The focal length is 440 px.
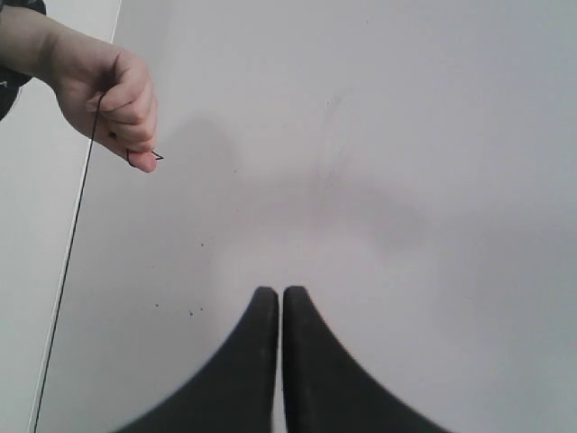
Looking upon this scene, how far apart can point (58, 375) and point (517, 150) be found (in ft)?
3.61

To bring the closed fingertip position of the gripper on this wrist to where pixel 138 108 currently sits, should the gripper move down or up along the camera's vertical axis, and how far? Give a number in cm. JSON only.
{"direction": "up", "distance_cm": 10.8}

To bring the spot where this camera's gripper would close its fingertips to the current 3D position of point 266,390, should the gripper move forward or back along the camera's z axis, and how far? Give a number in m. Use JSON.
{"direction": "back", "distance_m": 0.049}

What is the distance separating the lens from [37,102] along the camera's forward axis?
3.499 ft

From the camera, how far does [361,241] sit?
2.646 ft

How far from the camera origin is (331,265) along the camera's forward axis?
820 mm

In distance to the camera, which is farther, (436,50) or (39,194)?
(39,194)

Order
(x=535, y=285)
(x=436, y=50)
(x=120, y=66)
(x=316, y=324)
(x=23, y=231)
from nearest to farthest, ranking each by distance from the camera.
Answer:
1. (x=316, y=324)
2. (x=120, y=66)
3. (x=535, y=285)
4. (x=436, y=50)
5. (x=23, y=231)

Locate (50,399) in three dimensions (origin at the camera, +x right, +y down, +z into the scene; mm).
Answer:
(-562, 479, 1062)

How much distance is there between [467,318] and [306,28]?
0.68 m

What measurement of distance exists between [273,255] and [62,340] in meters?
0.60

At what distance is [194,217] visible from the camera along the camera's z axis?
1007 mm

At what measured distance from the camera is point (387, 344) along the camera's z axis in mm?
737

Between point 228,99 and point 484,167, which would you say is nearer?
point 484,167

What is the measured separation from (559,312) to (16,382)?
43.94 inches

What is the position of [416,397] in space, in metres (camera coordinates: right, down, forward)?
(0.200, 0.311, 0.696)

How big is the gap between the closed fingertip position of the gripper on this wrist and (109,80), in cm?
34.3

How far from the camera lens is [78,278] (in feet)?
3.68

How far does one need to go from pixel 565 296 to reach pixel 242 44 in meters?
0.84

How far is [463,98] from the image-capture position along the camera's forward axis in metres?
0.79

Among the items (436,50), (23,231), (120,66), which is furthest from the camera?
(23,231)

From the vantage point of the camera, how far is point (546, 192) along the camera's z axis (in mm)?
689

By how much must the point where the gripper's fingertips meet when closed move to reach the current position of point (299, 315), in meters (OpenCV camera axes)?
(0.003, -0.006, -0.022)

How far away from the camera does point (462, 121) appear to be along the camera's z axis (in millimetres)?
780

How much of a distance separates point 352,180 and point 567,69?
38.9cm

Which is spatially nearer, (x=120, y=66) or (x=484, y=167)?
(x=120, y=66)

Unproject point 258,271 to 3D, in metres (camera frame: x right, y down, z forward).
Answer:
(-0.058, 0.149, 0.890)
